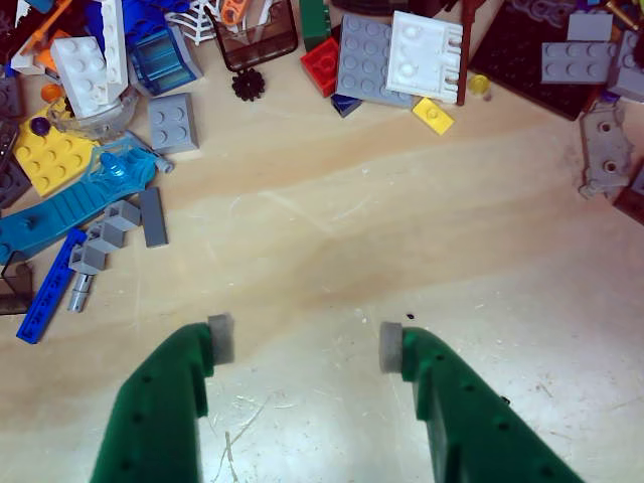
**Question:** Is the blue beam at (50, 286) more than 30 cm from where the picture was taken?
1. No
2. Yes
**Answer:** 1. No

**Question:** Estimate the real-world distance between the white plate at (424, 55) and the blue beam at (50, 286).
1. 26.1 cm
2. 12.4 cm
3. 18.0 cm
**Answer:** 3. 18.0 cm

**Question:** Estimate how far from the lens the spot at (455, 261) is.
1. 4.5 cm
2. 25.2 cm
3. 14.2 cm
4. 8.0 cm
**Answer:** 3. 14.2 cm

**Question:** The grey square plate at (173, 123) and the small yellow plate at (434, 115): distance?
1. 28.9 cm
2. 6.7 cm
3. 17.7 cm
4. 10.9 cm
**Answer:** 4. 10.9 cm

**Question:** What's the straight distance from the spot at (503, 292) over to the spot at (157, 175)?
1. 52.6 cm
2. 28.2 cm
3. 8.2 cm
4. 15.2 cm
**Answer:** 4. 15.2 cm

